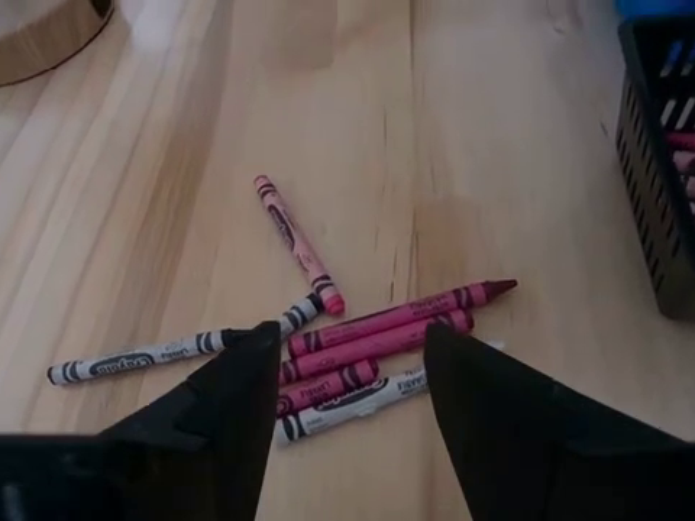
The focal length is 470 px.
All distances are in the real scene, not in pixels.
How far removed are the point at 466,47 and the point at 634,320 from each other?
17.4cm

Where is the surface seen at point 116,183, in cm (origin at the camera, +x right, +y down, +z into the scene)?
(-13.0, -4.4, 25.5)

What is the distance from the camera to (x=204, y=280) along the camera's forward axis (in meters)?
0.212

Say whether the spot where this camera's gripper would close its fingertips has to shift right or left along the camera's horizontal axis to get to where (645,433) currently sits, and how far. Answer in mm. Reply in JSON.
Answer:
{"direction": "right", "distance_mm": 36}

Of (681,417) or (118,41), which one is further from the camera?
(118,41)

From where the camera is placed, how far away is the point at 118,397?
0.614 ft

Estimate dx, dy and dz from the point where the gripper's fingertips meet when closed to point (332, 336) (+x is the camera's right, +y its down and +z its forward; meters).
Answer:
(-0.008, 0.009, 0.071)

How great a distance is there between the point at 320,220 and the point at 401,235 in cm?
3.9

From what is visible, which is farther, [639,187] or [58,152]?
[58,152]

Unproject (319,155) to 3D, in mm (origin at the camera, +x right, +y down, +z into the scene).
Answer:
(-15, -54, 242)

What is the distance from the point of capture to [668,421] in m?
0.157

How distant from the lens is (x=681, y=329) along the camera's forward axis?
17.2 centimetres

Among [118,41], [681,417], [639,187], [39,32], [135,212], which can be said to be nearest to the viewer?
[681,417]

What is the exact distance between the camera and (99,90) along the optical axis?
0.305 metres

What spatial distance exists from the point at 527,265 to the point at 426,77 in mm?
126

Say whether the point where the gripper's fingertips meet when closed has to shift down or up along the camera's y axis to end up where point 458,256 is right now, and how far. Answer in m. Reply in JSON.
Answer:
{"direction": "up", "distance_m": 0.022}

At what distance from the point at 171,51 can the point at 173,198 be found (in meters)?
0.137

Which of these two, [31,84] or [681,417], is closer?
[681,417]

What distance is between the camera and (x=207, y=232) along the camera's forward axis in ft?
0.744

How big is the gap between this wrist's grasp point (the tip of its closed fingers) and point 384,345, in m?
0.069

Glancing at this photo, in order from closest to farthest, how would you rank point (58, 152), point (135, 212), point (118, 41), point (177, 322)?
point (177, 322) → point (135, 212) → point (58, 152) → point (118, 41)

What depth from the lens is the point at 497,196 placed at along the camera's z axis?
213 mm

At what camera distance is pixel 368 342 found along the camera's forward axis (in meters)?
0.178

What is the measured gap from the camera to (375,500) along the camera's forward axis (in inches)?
6.14

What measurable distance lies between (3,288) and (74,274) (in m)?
0.040

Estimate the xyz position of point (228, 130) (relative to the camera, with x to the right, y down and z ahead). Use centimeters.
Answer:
(-6.8, -7.4, 26.3)

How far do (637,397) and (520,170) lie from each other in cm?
10.5
